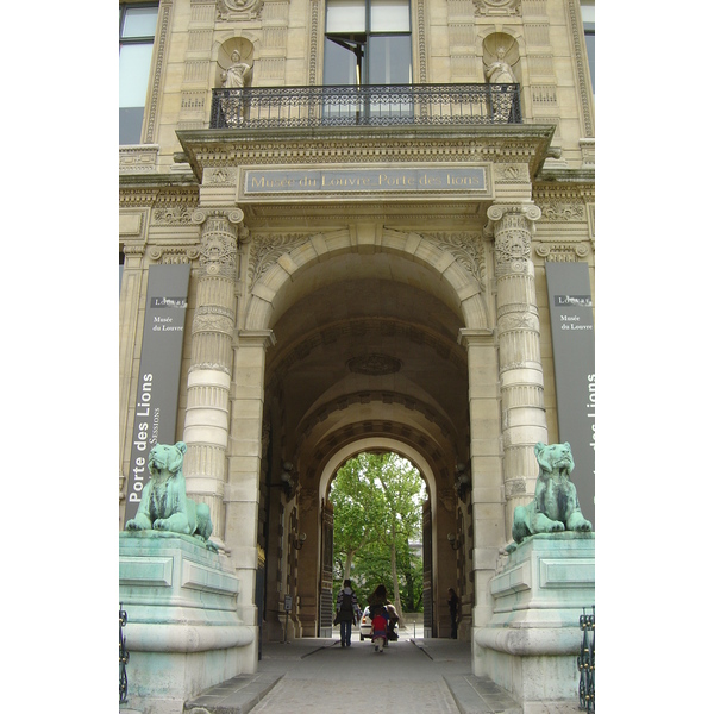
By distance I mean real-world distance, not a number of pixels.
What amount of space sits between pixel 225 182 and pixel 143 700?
8803mm

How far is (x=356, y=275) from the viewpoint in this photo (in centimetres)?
1502

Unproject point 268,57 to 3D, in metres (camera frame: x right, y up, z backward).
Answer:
(-1.91, 6.44, -15.55)

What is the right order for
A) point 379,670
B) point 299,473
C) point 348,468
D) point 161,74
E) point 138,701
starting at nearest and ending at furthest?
point 138,701, point 379,670, point 161,74, point 299,473, point 348,468

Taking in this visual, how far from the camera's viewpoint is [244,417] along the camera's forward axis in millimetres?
12492

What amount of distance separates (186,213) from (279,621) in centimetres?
1127

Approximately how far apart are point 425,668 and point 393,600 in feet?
120

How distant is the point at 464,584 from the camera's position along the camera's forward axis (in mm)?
21328

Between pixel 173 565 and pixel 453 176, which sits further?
pixel 453 176

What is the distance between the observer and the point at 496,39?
15945 mm

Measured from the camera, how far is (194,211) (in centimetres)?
1381

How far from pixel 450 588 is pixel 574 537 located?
54.4ft

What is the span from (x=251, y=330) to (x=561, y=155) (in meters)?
7.10

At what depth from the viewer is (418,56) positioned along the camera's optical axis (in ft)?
50.6

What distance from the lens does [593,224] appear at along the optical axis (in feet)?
45.3

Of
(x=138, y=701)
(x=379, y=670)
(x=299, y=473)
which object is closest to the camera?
(x=138, y=701)

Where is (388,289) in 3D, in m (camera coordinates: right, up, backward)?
(0.76, 1.61, -17.33)

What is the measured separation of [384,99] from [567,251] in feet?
15.4

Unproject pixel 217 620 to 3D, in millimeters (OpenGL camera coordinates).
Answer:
(-1757, -3311, -9078)

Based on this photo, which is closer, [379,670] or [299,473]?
[379,670]

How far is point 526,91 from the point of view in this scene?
1518 centimetres

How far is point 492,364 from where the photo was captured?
41.4 ft

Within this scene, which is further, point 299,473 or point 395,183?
point 299,473
